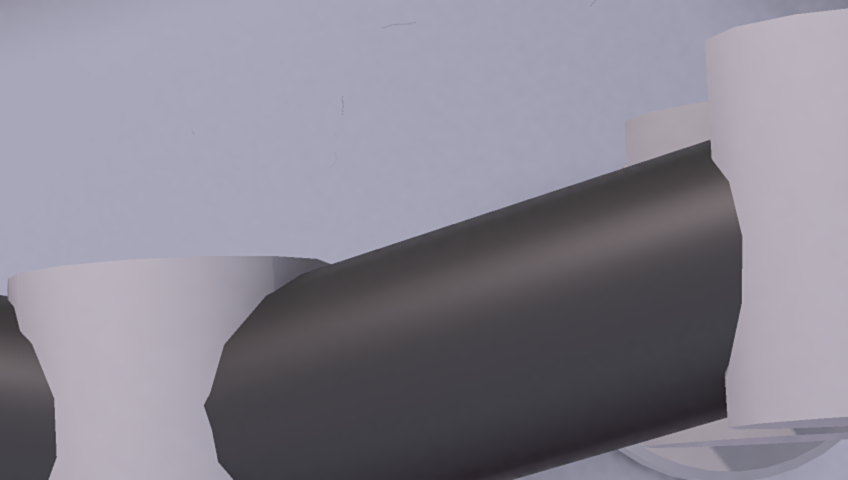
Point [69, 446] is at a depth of 102.1 cm.
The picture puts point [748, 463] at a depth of 128.3 cm.
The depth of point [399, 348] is 98.6 cm.
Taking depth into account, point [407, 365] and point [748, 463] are 33.1 cm apart.
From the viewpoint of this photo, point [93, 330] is 102.1 cm away.
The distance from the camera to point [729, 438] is 109.6 cm.
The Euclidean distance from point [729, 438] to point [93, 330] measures 22.6 cm.
